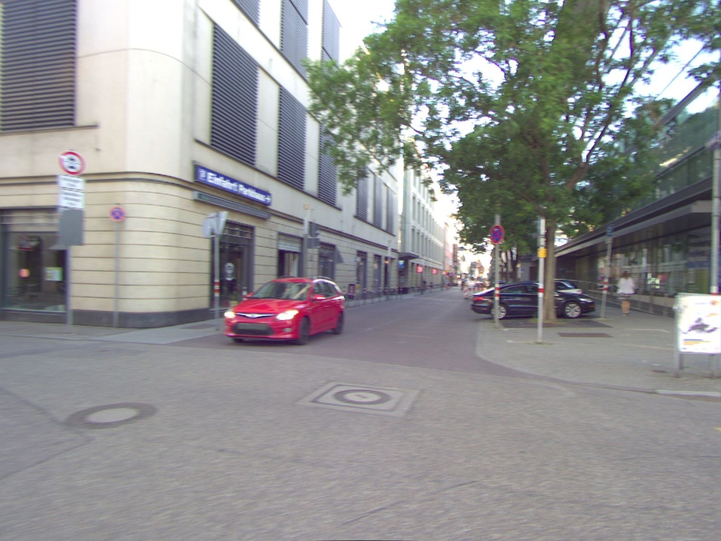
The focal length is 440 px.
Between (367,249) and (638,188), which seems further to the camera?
(367,249)

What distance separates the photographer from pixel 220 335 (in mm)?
10951

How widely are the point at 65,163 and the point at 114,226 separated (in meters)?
2.00

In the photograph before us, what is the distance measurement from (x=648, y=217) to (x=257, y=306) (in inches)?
626

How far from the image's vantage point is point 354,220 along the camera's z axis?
105ft

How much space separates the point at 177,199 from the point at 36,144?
4635 millimetres

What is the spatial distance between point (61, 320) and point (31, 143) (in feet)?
17.3

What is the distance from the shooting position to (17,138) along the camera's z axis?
547 inches

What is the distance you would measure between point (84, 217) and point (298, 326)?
8.01 metres

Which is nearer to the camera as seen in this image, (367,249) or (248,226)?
(248,226)

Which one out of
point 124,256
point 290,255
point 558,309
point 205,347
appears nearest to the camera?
point 205,347

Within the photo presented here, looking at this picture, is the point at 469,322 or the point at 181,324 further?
the point at 469,322

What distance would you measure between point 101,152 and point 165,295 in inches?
170

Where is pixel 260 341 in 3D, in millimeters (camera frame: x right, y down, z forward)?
(-2141, 1466, 9508)

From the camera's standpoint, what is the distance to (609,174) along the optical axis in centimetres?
1594

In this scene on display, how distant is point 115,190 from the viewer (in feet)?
41.6

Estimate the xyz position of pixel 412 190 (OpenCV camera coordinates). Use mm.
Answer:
(6739, -9933, 57180)

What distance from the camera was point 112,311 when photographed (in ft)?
42.0

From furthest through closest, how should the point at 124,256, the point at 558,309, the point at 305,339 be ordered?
the point at 558,309, the point at 124,256, the point at 305,339

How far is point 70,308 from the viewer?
43.5ft

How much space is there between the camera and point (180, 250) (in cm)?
1370

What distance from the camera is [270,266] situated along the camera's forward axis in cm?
1946

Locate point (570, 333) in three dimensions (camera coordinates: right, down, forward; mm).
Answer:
(5362, 1554, 11236)
